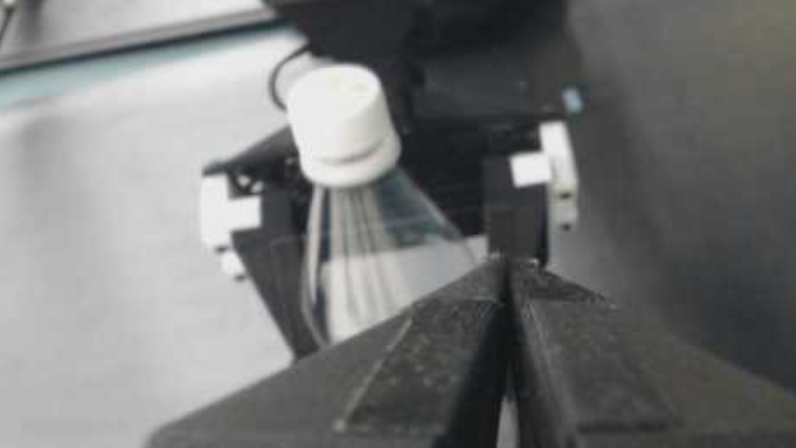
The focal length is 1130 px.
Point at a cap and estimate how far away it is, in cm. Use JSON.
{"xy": [345, 125], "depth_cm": 35.5}
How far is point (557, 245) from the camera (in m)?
0.586
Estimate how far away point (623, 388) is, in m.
0.099
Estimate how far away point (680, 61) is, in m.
0.695
